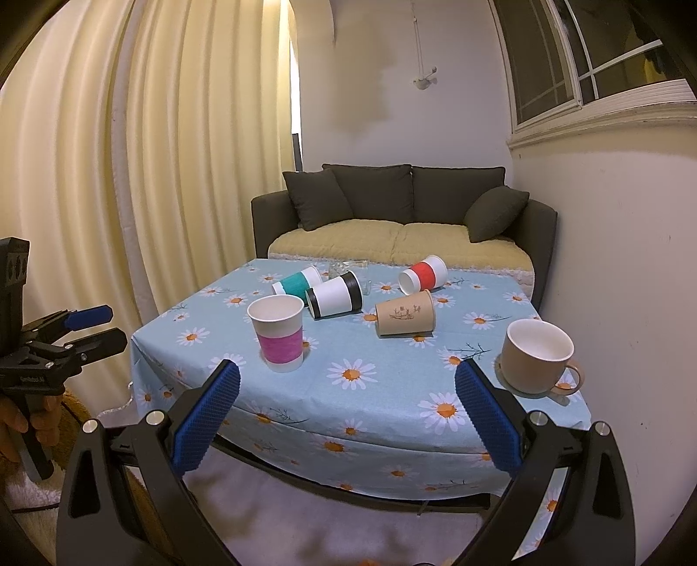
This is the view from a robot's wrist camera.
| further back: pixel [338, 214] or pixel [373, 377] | pixel [338, 214] |
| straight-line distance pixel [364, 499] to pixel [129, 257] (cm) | 103 |
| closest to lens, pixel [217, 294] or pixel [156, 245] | pixel [217, 294] |
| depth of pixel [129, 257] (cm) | 71 |
